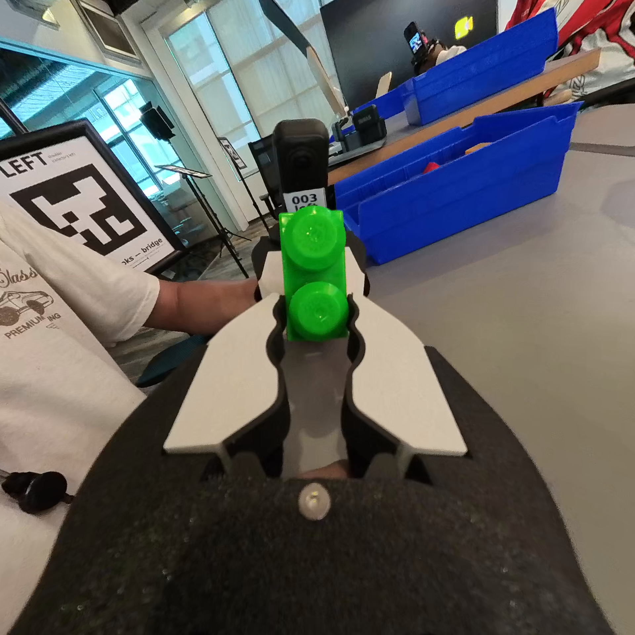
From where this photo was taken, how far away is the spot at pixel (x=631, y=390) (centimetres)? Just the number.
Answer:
16.5
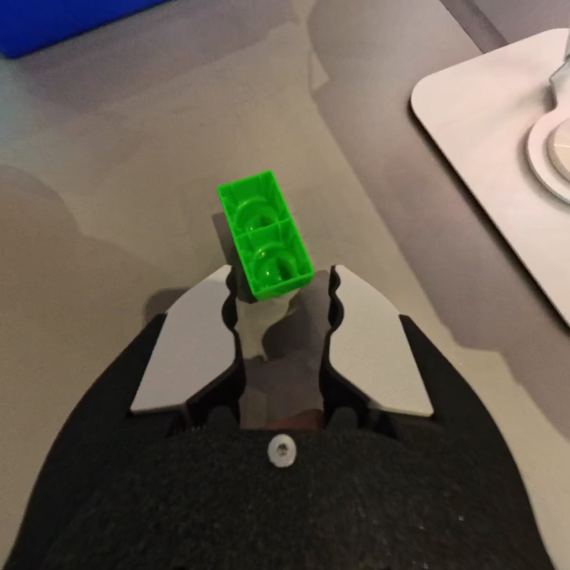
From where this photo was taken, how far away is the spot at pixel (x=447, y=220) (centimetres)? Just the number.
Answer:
16.3
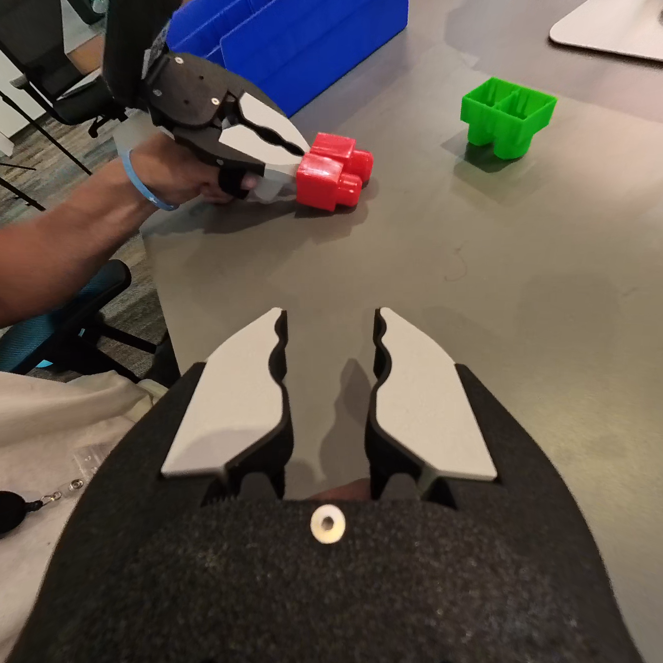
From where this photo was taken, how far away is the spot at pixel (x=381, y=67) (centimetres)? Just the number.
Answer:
37.1
